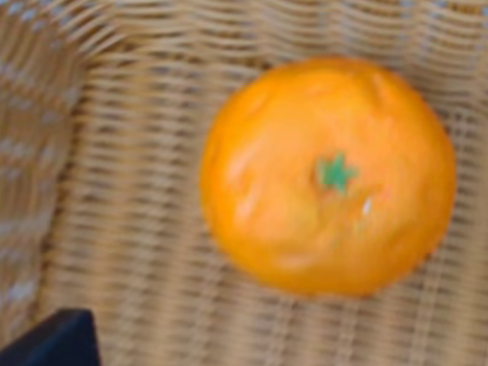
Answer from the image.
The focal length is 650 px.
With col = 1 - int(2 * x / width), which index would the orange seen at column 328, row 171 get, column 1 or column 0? column 0
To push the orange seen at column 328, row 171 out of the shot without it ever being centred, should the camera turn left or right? left
